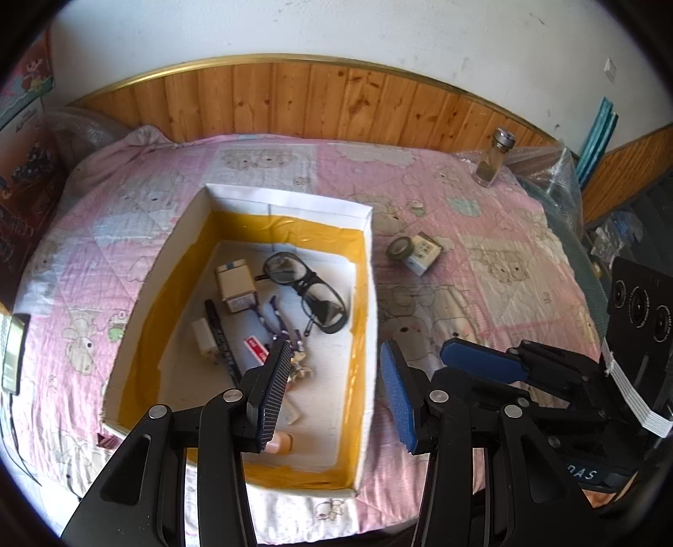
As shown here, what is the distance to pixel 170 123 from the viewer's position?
19.45 inches

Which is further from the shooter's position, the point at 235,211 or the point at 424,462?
the point at 235,211

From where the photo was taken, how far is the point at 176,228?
24.9 centimetres

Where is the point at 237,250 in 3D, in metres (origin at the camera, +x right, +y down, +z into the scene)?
(-0.148, -0.044, 0.384)

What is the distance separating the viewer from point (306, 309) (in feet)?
1.156

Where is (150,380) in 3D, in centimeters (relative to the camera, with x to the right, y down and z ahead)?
(-20.0, 11.1, 21.8)

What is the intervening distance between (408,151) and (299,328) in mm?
597

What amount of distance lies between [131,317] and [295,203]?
0.228 meters

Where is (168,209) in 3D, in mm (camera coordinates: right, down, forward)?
(-321, -135, 419)

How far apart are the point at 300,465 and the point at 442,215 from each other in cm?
52.4

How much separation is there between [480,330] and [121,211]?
0.726 meters

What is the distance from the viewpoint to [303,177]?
515 mm

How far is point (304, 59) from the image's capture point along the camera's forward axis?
0.436m

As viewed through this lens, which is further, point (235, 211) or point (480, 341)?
point (480, 341)

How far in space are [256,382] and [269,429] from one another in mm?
19

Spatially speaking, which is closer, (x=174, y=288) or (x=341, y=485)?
(x=341, y=485)

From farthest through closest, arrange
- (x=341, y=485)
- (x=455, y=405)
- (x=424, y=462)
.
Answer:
(x=424, y=462), (x=341, y=485), (x=455, y=405)

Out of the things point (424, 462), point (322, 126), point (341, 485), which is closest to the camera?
point (341, 485)

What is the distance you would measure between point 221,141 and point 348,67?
0.370m

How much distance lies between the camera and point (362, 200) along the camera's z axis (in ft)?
1.642

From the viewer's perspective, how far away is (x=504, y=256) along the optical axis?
1.584 feet

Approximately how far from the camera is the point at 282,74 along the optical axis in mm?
459

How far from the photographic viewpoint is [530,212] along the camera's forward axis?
2.029 feet
